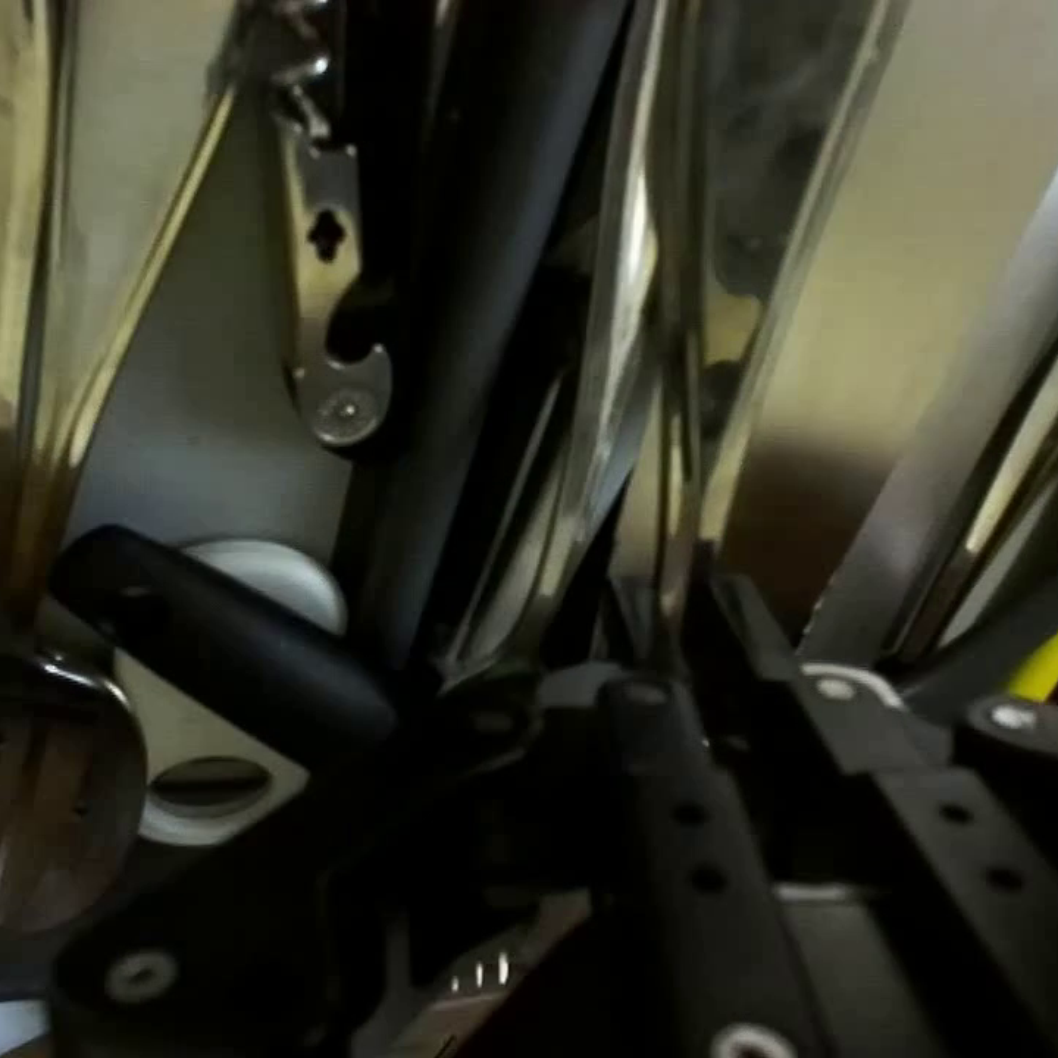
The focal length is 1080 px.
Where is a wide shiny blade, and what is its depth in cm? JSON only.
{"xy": [879, 279], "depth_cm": 18.0}
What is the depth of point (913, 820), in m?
0.096
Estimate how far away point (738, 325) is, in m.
0.142
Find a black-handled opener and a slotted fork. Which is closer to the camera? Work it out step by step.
Black-handled opener: at (235, 654), depth ≈ 20.2 cm
Slotted fork: at (6, 794), depth ≈ 23.3 cm
Compare the depths: 20.2 < 23.3
Closer to the camera: black-handled opener
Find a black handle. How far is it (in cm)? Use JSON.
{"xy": [469, 338], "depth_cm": 18.5}
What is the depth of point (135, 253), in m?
0.167
